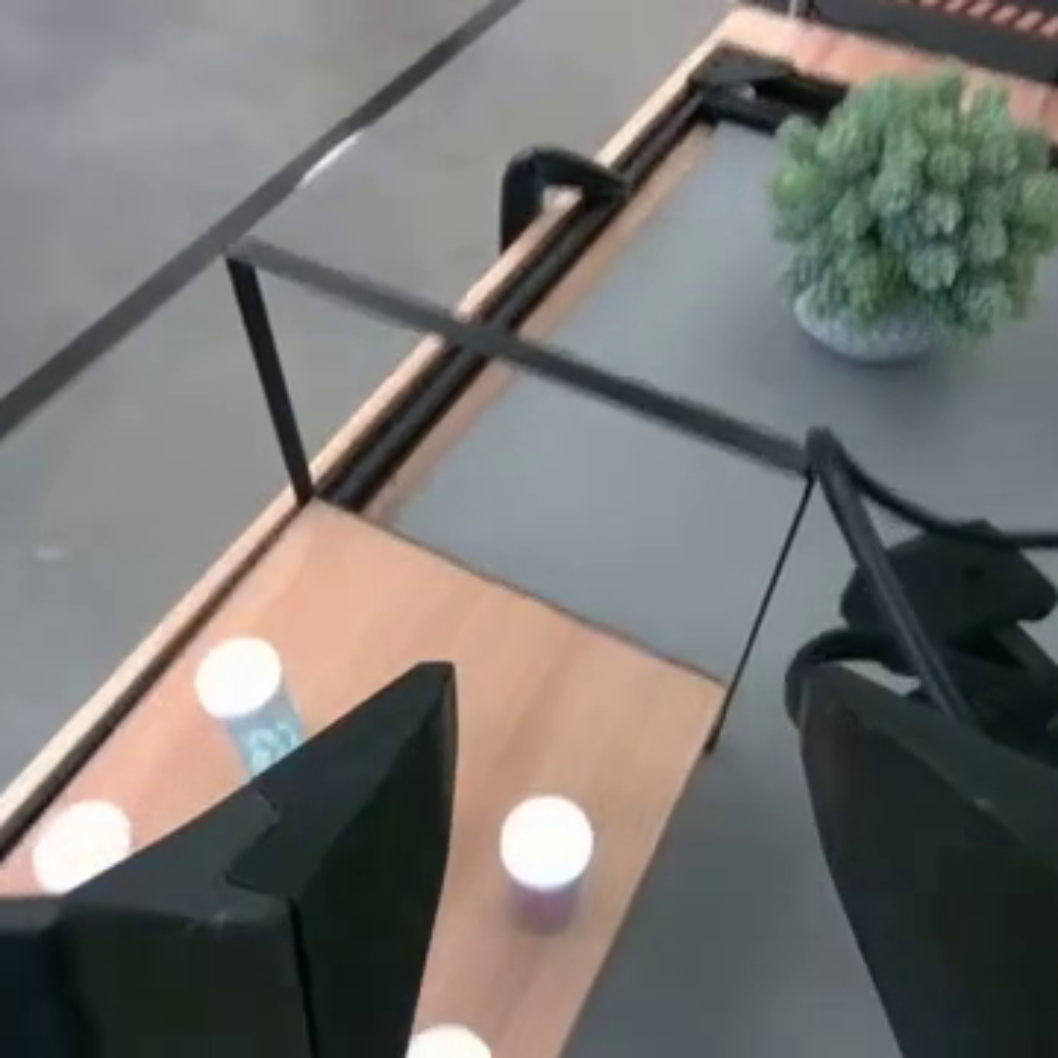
**Question:** Once the image is turned upside down by a half-turn rotation, is the round white cap located at (239,671) on the right or left of the plant?
**Answer:** Right

**Question:** Does dragging the round white cap located at (239,671) leftward take it away from the middle of the image?
**Answer:** Yes

**Question:** Towing the round white cap located at (239,671) and the plant away from the lens together, is the round white cap located at (239,671) the trailing one?
**Answer:** Yes

**Question:** To reach the plant from the image centre, should the gripper move away from or towards the image's right edge?
**Answer:** Towards

**Question:** Suppose you tipped the photo onto its side so its top edge faced right. Which of the round white cap located at (239,671) or the plant would sit nearer the left edge?
**Answer:** The round white cap

**Question:** Which would a tape measure from the camera show a smaller reading for, the round white cap located at (239,671) or the plant?
**Answer:** The round white cap

